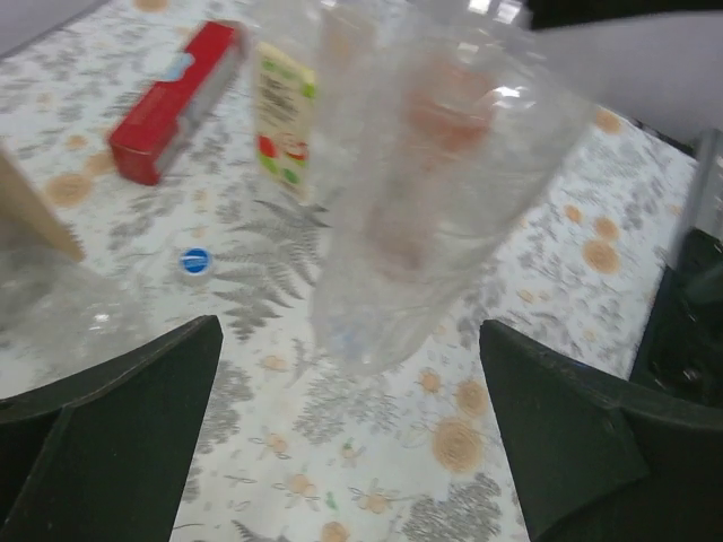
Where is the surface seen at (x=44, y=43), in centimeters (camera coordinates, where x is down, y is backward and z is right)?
(-25.7, -48.6, -34.2)

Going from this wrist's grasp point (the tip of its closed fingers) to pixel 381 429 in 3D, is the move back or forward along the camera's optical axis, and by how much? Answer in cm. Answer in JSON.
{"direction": "forward", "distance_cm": 20.1}

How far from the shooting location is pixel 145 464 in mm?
99

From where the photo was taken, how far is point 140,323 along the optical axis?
36.0 cm

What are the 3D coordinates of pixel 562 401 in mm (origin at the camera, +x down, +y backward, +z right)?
(26, -91, 43)

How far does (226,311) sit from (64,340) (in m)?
0.12

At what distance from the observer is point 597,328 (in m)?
0.42

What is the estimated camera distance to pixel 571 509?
8.7 centimetres

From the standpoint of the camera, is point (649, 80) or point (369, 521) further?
point (649, 80)

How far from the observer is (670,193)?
0.52 metres

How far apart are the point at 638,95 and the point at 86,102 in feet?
2.25

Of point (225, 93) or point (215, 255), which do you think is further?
point (225, 93)

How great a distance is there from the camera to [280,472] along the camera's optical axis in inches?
12.82

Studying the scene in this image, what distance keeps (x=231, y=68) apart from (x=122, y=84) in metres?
0.12

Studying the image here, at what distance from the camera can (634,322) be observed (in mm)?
432

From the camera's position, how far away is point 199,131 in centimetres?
45.9

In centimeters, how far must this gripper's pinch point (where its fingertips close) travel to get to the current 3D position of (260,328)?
23.9

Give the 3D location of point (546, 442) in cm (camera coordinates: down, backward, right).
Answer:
(3.7, -9.8, 4.3)

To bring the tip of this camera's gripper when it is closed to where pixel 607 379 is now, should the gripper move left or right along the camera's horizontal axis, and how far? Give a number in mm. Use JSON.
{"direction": "right", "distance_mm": 54}

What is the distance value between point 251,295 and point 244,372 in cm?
6.8

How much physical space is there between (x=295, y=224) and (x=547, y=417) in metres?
0.35

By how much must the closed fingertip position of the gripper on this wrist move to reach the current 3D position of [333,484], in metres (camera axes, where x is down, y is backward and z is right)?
(0.138, -0.178, -0.013)

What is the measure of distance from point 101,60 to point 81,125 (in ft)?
0.32

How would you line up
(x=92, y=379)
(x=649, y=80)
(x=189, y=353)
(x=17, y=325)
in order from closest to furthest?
(x=92, y=379) → (x=189, y=353) → (x=17, y=325) → (x=649, y=80)

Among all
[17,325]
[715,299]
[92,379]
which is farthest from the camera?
[715,299]

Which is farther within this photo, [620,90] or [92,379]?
[620,90]

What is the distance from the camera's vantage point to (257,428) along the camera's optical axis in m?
0.34
